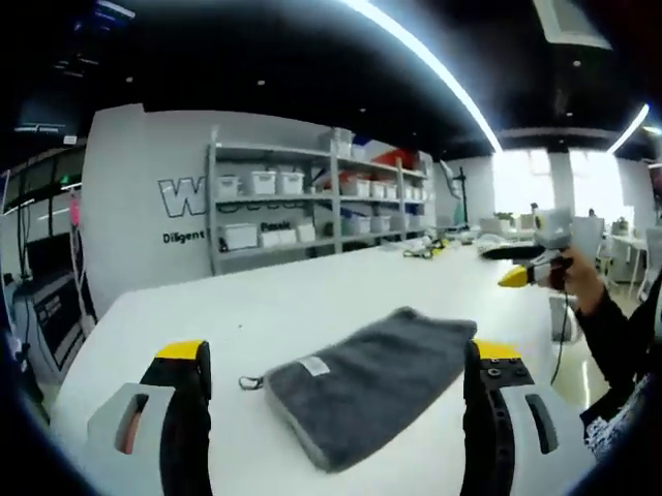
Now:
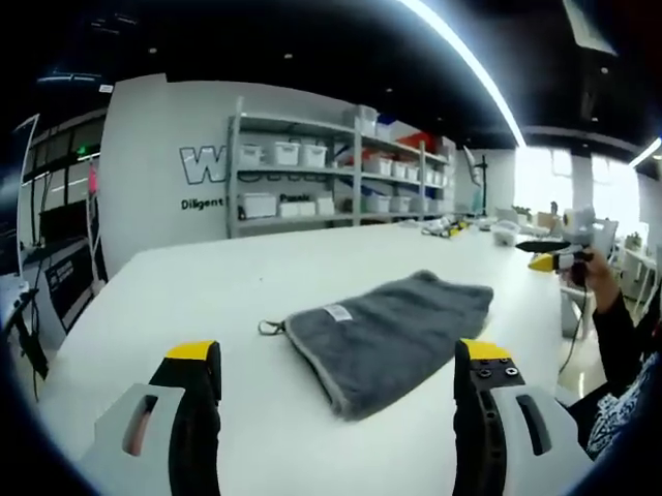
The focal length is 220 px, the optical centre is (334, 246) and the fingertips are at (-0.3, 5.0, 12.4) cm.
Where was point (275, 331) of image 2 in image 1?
[256, 385]
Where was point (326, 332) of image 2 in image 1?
[302, 389]
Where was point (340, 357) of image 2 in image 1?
[318, 416]
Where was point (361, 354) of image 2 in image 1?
[339, 412]
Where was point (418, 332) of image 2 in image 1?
[397, 380]
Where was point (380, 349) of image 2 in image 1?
[358, 404]
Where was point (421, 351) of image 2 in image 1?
[400, 402]
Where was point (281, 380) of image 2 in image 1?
[264, 437]
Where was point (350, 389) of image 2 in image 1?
[329, 448]
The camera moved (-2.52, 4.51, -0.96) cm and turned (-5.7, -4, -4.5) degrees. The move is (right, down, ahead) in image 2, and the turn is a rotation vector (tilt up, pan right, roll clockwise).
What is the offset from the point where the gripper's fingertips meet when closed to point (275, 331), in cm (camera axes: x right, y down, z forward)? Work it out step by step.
Same point in image 1: (256, 385)
Lens distortion: too large to triangulate
Estimated depth ≈ 30.0 cm
Right of the camera ≈ -8.7 cm
Down from the camera ≈ 12.5 cm
From the fingertips = (right, down, depth) - fingertips = (-8.7, 12.5, 30.0) - (-0.3, 5.0, 12.4) = (-8.4, 7.5, 17.6) cm
If I closed now, would that point be between the fingertips? no
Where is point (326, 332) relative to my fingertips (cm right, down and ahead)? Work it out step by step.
Same point in image 1: (302, 389)
Lens distortion: too large to triangulate
Estimated depth ≈ 26.4 cm
Right of the camera ≈ -1.0 cm
Down from the camera ≈ 10.9 cm
From the fingertips = (right, down, depth) - fingertips = (-1.0, 10.9, 26.4) - (-0.3, 5.0, 12.4) = (-0.7, 5.9, 14.0) cm
If I closed now, would that point be between the fingertips? no
